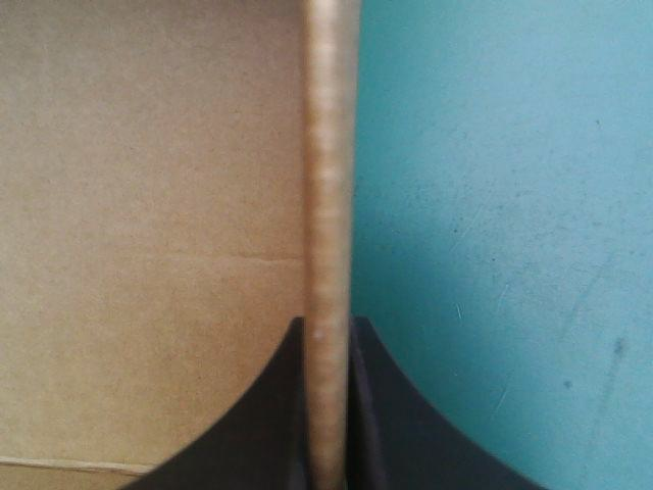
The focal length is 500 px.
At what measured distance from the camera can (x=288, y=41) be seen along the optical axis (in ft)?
0.498

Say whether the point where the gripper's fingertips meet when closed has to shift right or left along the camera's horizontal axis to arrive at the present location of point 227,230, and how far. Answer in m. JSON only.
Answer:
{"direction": "left", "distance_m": 0.034}

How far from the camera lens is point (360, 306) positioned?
0.360 m

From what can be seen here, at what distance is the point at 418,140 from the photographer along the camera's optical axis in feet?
1.230

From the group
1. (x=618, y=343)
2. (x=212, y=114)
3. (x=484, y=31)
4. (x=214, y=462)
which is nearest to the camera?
(x=214, y=462)

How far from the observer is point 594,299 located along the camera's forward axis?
318mm

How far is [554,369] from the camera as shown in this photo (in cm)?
31.6

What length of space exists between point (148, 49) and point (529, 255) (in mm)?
271

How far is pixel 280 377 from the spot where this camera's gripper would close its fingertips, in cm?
3.4

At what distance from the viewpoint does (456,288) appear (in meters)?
0.344

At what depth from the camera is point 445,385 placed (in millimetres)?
333

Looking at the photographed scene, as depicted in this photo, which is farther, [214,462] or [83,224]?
[83,224]

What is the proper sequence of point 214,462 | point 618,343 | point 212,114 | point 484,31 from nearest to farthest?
1. point 214,462
2. point 212,114
3. point 618,343
4. point 484,31

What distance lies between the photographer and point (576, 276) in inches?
12.76

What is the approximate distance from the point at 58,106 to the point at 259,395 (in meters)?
0.128

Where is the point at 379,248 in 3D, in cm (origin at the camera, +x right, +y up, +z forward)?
(3.9, -2.0, 36.6)

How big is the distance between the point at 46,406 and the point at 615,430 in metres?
0.301

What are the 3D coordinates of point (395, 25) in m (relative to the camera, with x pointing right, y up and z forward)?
(0.056, 0.156, 0.402)

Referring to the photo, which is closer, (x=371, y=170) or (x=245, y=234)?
(x=245, y=234)

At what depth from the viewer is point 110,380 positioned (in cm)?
17.7

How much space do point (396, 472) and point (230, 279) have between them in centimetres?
11.2

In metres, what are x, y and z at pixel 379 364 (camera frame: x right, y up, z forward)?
(0.010, -0.027, 0.096)

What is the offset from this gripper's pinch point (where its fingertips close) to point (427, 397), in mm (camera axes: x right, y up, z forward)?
(66, -84, 213)

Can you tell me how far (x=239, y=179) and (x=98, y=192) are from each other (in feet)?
0.156

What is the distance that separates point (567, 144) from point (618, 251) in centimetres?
7.7

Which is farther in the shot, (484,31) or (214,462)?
(484,31)

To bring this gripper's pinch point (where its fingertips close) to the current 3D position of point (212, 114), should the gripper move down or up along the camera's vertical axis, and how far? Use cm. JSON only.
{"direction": "up", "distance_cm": 6.6}
